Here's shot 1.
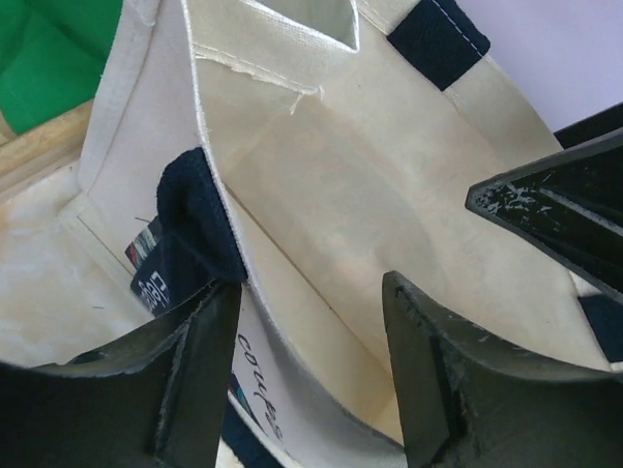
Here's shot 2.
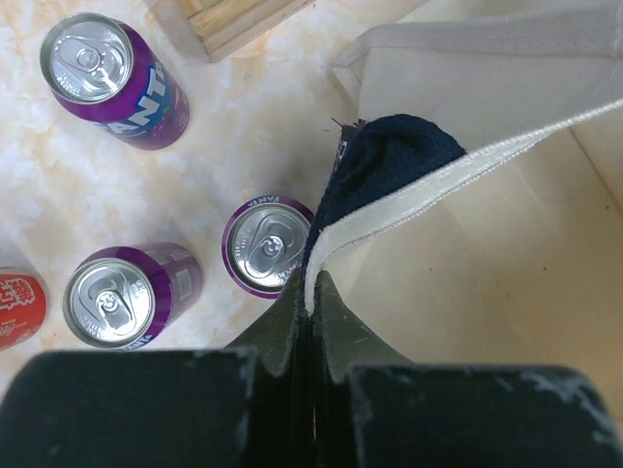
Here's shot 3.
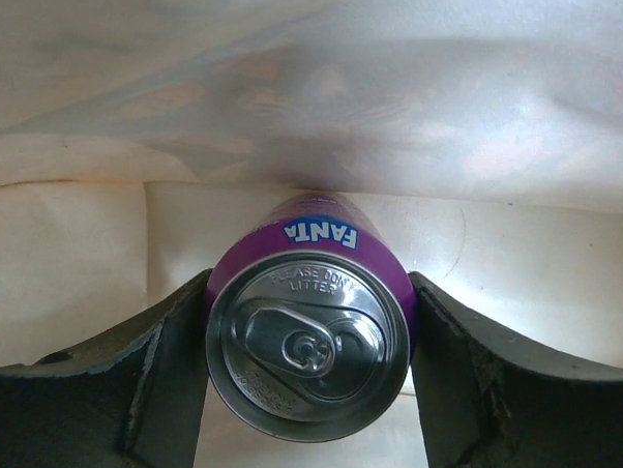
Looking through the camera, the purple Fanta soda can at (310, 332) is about 103 mm away.
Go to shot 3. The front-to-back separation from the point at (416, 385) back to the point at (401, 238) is 88 mm.
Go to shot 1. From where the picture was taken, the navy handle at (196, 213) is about 122 mm away.
